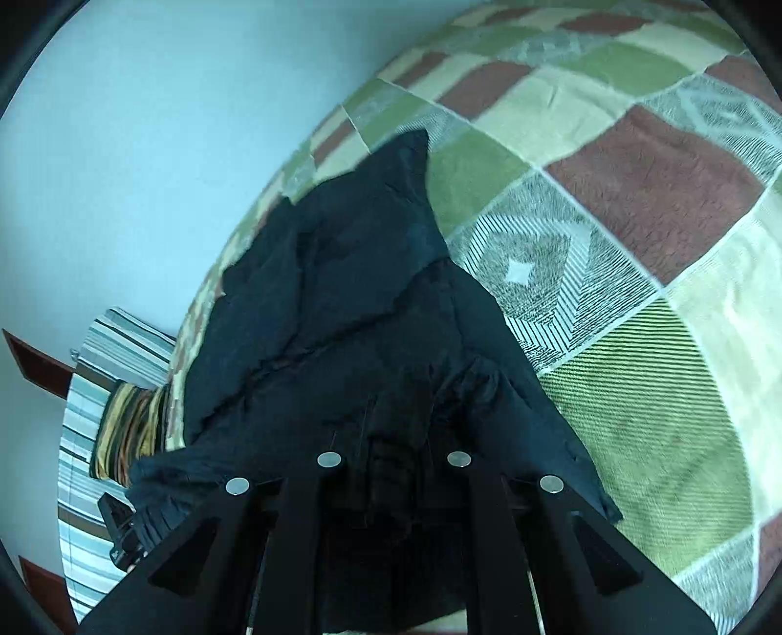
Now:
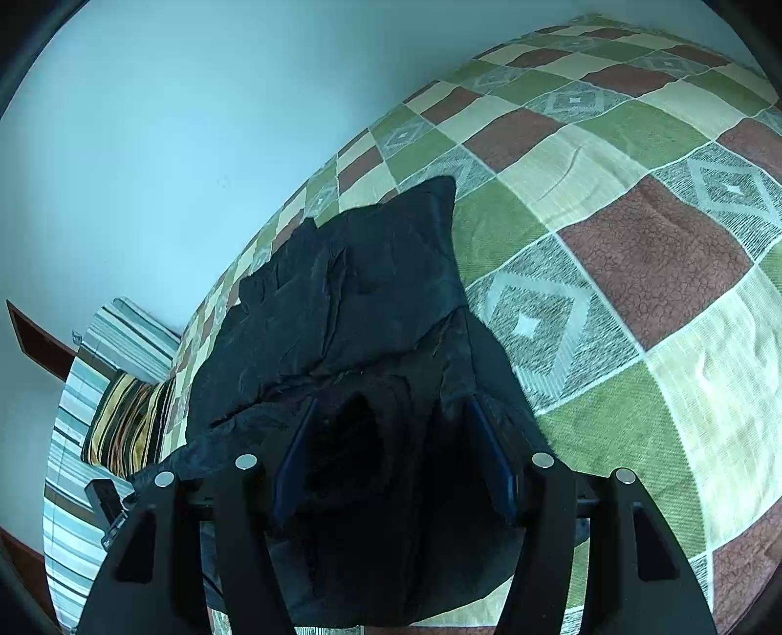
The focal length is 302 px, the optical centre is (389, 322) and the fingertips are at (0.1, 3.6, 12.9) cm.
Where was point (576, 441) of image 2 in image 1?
[593, 404]
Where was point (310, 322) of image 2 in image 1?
[283, 300]
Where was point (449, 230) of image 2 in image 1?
[423, 179]
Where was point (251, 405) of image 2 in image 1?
[237, 396]
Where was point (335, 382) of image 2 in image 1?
[311, 360]
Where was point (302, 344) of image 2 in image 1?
[276, 324]
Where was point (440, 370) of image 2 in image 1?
[421, 332]
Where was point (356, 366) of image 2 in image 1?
[330, 340]
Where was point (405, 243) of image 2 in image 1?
[377, 201]
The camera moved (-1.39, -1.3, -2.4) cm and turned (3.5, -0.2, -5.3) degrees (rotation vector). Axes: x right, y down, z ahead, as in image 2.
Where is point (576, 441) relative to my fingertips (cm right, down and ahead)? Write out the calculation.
In image 1: (593, 404)
Lens distortion: too large to triangulate
Depth by eye ~ 11.3 cm
Right of the camera ~ 8.7 cm
Down from the camera ~ 5.6 cm
Offset = (right, down, depth) - fingertips = (8.7, 5.6, 11.3) - (0.1, 3.6, 12.9) = (8.6, 2.0, -1.6) cm
If I closed now, would that point be between the fingertips? no
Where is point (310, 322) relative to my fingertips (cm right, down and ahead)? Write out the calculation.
In image 1: (283, 300)
Lens distortion: too large to triangulate
Depth by eye ~ 25.2 cm
Right of the camera ~ -6.8 cm
Down from the camera ~ 0.0 cm
Offset = (right, down, depth) - fingertips = (-6.8, 0.0, 25.2) - (0.1, 3.6, 12.9) = (-6.9, -3.6, 12.3) cm
If I closed now, would that point be between the fingertips? no
